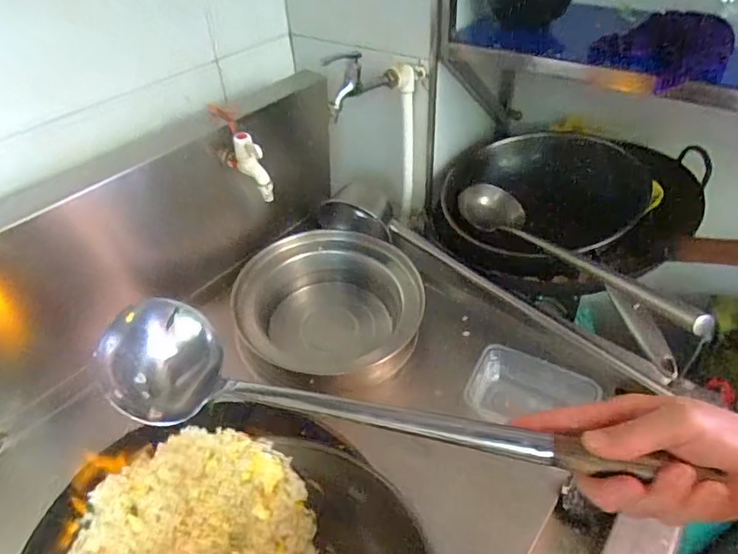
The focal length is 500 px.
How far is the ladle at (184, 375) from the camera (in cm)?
37.3
